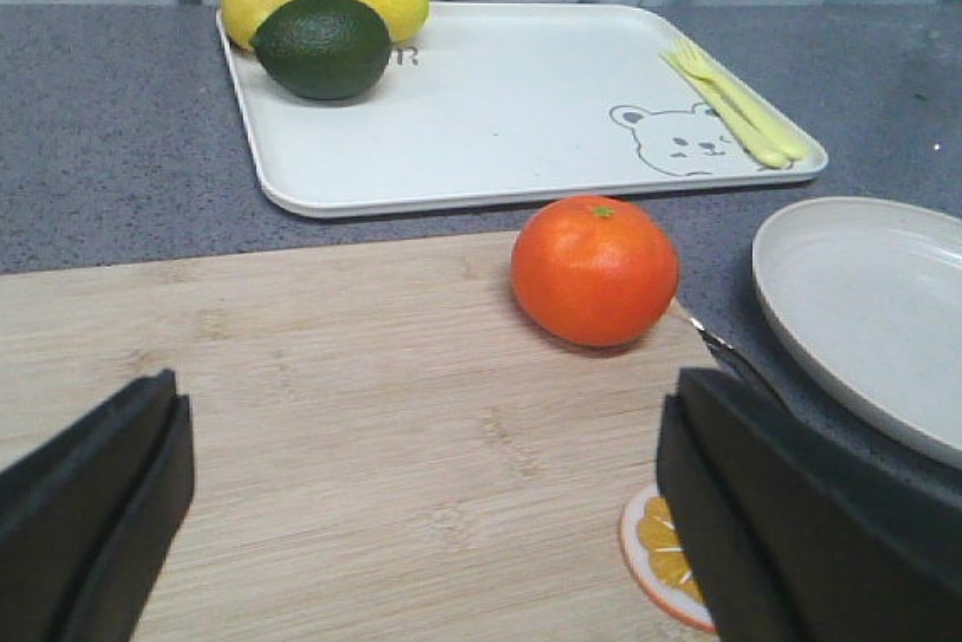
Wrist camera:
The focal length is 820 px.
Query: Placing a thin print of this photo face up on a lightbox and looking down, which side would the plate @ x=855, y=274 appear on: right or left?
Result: Right.
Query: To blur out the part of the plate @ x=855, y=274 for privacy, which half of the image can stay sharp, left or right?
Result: Left.
